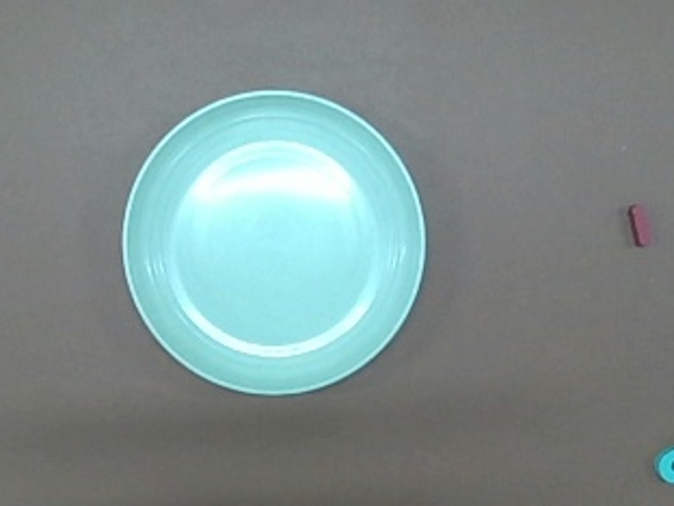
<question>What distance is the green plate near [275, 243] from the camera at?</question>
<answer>56.8 cm.</answer>
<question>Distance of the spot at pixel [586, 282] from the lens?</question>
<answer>58.9 cm.</answer>
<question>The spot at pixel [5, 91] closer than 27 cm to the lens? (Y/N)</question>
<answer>N.</answer>
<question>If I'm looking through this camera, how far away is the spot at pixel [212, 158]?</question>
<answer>56.4 cm.</answer>
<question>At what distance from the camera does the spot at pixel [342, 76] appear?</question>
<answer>57.6 cm.</answer>
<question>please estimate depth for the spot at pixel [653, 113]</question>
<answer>59.0 cm.</answer>
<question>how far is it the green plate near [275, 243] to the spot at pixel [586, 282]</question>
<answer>21.6 cm.</answer>
